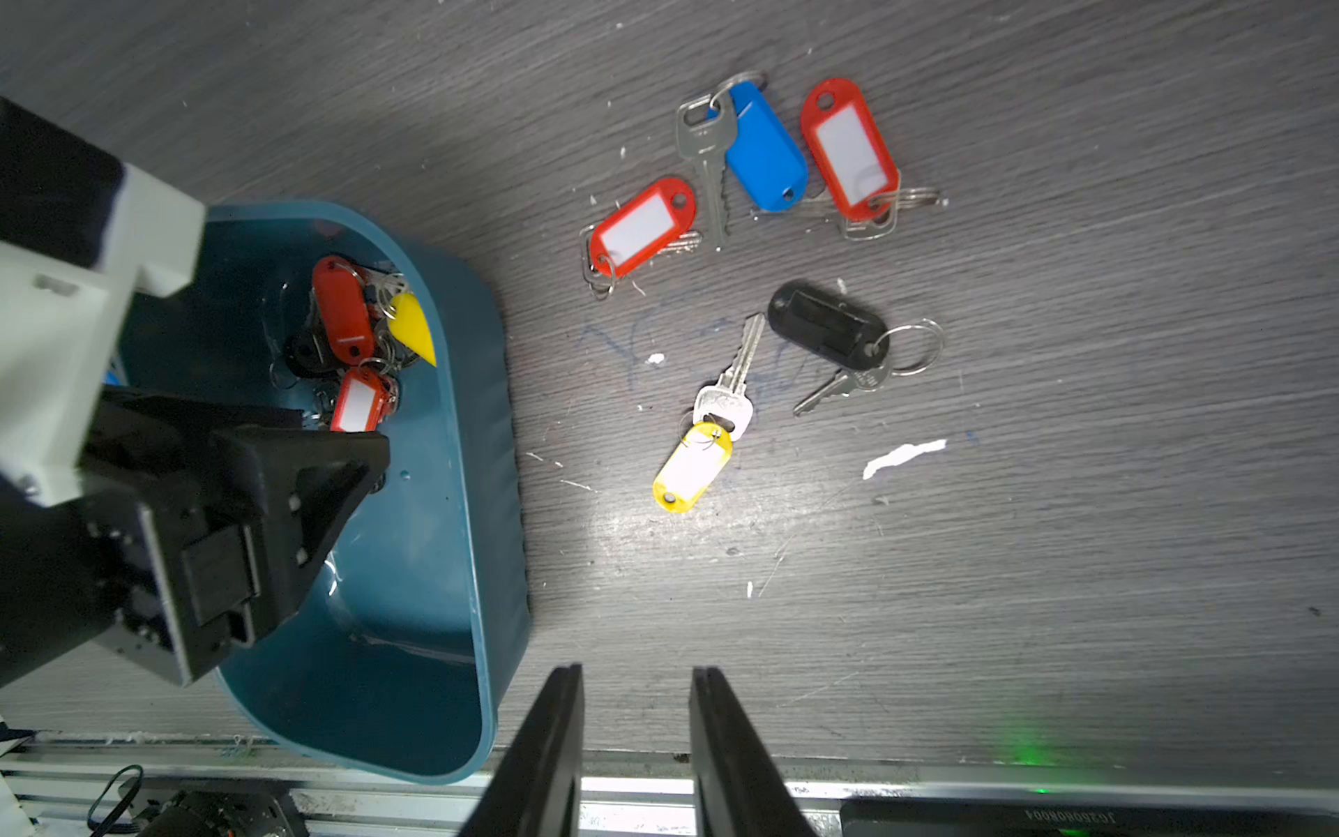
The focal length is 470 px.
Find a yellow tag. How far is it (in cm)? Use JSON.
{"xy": [699, 457], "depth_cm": 21.6}
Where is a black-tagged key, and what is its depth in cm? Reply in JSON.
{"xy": [830, 326], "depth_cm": 18.9}
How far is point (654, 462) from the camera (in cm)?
22.8
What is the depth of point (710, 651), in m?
0.25
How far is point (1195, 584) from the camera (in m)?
0.18
